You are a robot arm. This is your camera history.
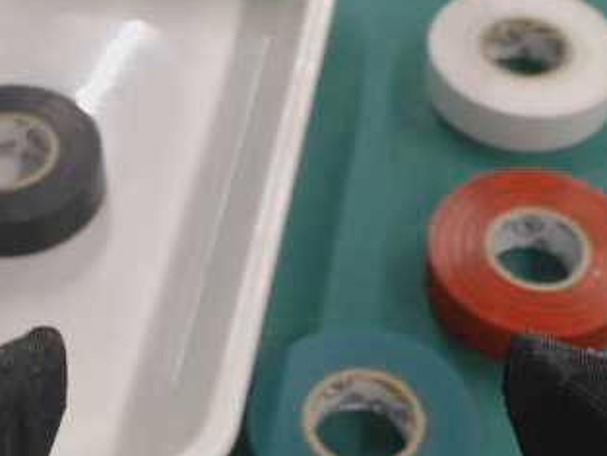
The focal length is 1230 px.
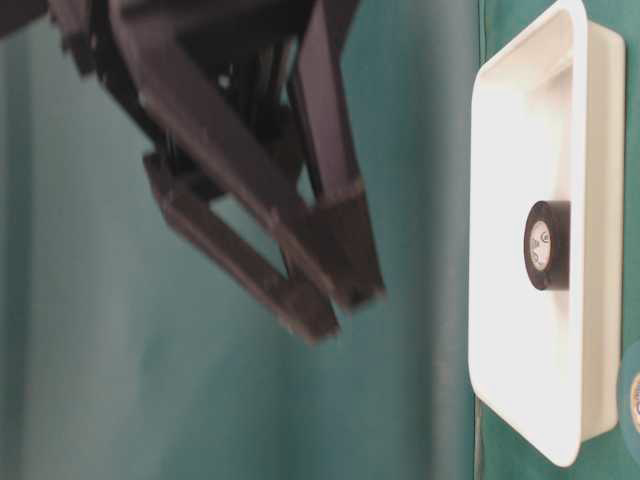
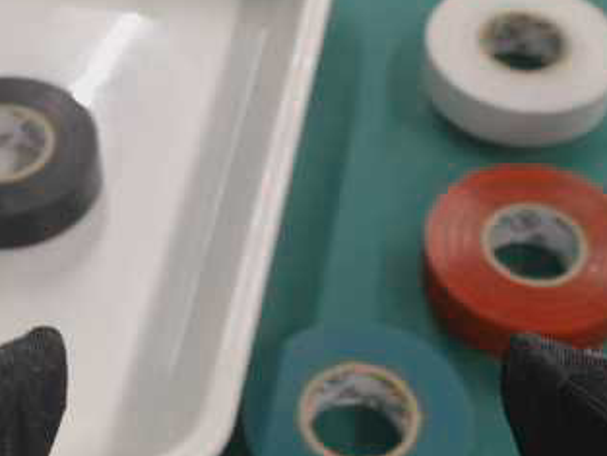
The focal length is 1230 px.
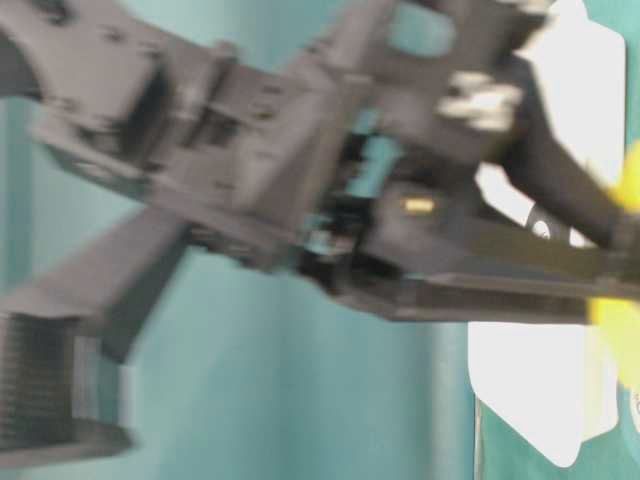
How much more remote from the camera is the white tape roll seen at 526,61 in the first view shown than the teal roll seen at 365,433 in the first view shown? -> 11.6cm.
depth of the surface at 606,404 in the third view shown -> 13.0cm.
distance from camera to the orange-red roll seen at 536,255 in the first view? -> 43.6cm.
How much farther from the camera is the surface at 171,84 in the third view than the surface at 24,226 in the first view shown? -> 7.1cm.
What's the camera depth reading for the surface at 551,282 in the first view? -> 42.8cm.
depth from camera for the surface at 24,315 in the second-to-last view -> 40.6cm.
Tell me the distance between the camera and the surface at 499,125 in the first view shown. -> 46.4cm.
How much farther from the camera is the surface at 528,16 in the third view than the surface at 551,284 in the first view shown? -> 8.7cm.
